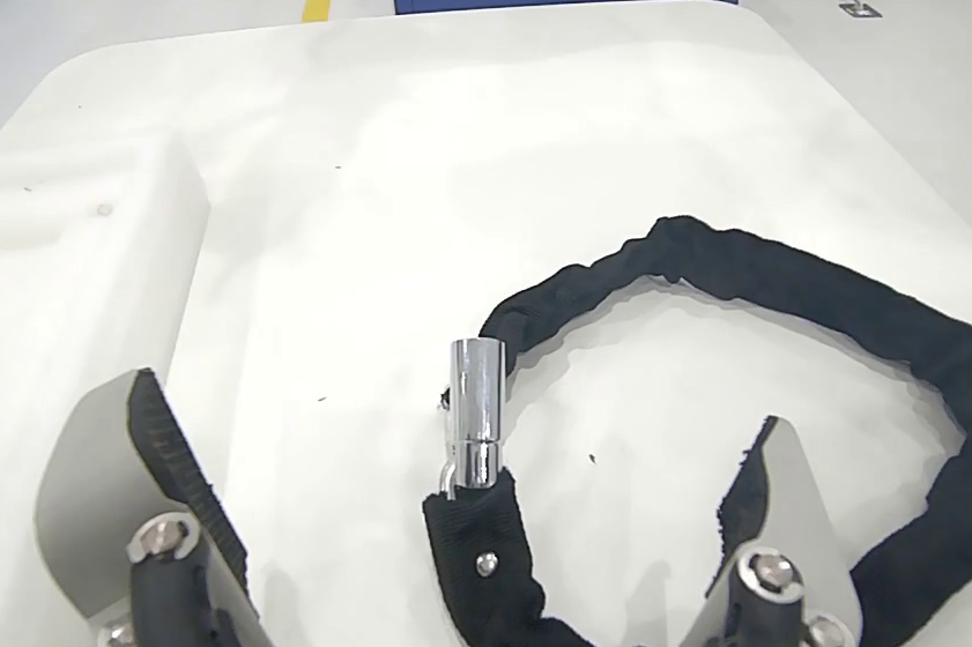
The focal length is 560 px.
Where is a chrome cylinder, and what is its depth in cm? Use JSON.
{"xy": [475, 379], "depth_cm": 17.9}
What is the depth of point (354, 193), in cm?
31.6
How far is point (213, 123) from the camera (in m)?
0.38
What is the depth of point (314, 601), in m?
0.18
